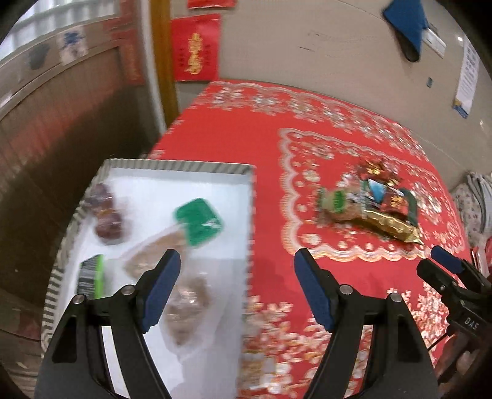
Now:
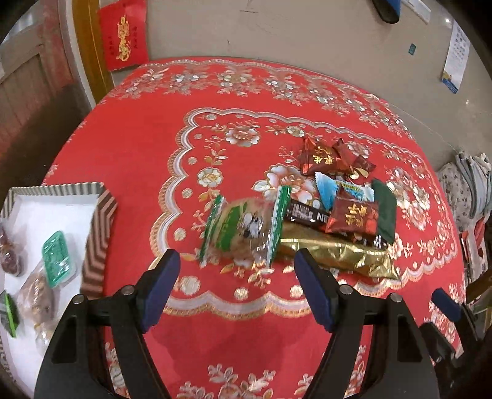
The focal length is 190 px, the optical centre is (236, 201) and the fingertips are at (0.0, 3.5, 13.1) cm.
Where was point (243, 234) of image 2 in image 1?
[350, 202]
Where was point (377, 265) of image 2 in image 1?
[410, 234]
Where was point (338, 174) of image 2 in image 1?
[381, 182]
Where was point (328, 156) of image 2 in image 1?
[375, 169]
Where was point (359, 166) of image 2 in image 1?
[393, 178]
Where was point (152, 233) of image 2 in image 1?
[281, 206]
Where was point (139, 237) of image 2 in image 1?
[271, 208]
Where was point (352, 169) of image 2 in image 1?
[389, 179]
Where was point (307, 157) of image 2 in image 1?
[363, 169]
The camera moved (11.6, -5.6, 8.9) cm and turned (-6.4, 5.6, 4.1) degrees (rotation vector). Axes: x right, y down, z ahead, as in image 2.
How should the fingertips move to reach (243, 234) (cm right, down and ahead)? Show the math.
Same point in image 1: (350, 202)
Lens distortion: too large to triangulate
Estimated depth ≈ 13.0 cm
Right of the camera = (x - centre x) × depth / focal length = (243 - 236) × 13.0 / 190 = 0.5 cm
Down from the camera = (y - centre y) × depth / focal length = (234 - 201) × 13.0 / 190 = 2.3 cm
Offset = (right, down, depth) - fingertips = (0.5, 2.3, 13.0) - (0.0, 3.5, 13.1) = (0.5, -1.2, -0.1) cm
Between the fingers? maybe
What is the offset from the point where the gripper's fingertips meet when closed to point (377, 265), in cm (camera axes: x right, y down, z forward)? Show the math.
Same point in image 1: (410, 234)
Lens distortion: too large to triangulate
Estimated depth ≈ 14.3 cm
Right of the camera ≈ 14.1 cm
Down from the camera ≈ 6.4 cm
Offset = (right, down, depth) - fingertips = (14.1, 6.4, 14.3) - (0.0, 3.5, 13.1) = (14.1, 2.9, 1.2) cm
Between the fingers? no
